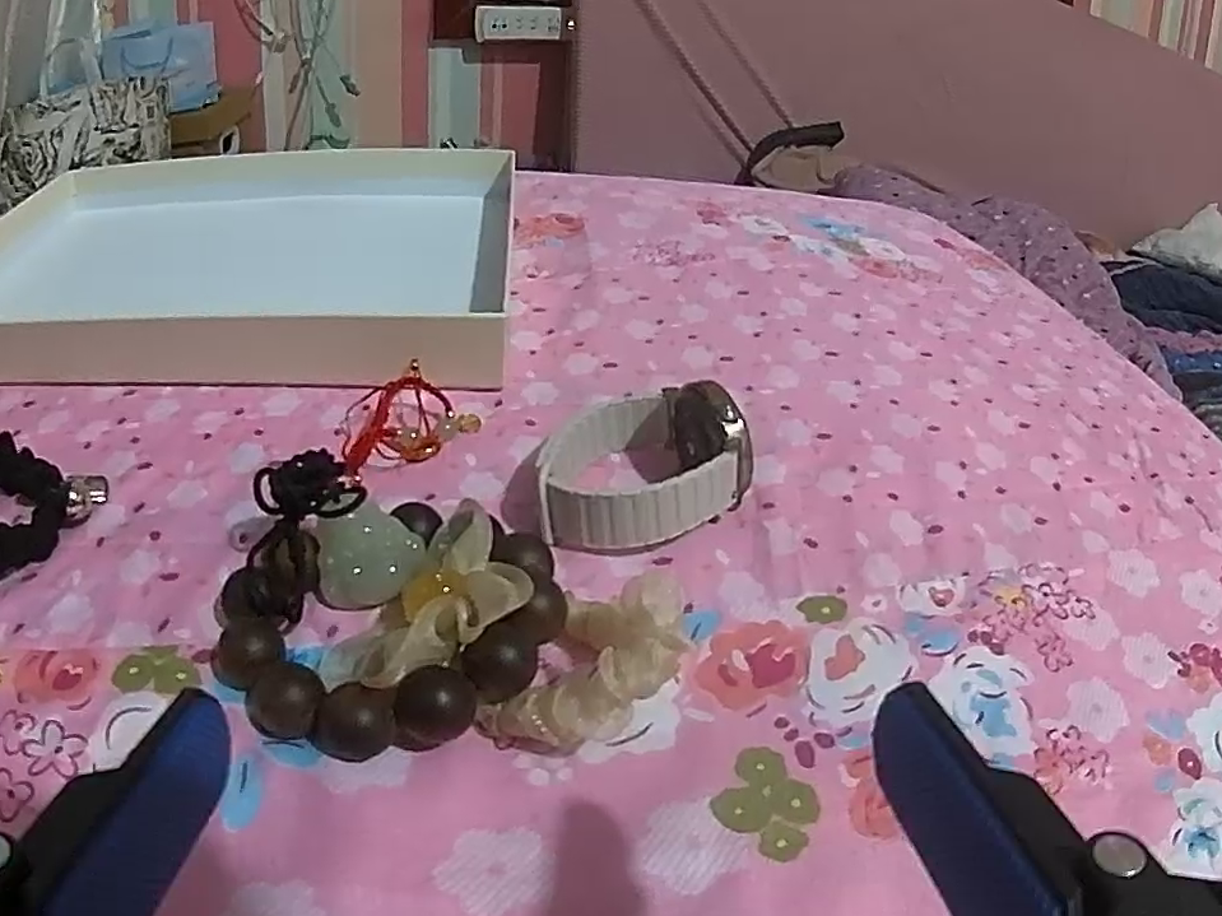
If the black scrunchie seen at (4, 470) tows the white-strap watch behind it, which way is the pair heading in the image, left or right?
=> left
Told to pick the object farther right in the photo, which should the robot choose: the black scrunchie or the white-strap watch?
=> the white-strap watch
